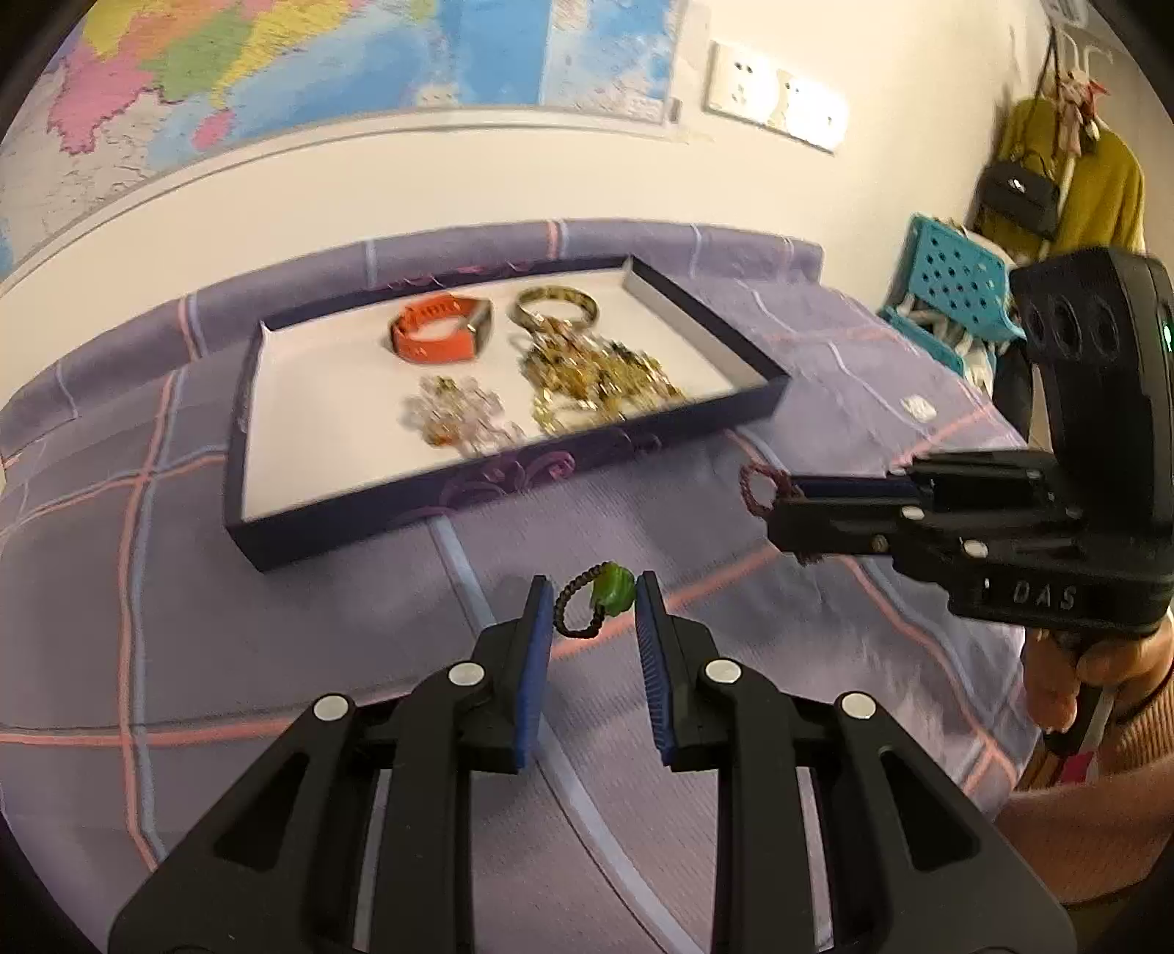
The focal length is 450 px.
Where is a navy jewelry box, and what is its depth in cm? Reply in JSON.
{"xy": [323, 468], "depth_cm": 19.0}
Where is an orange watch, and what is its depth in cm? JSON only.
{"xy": [462, 346], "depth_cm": 24.8}
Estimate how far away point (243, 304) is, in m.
0.261
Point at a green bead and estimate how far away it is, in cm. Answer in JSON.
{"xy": [613, 591], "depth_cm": 12.2}
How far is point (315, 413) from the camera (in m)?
0.215
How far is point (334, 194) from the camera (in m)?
0.266
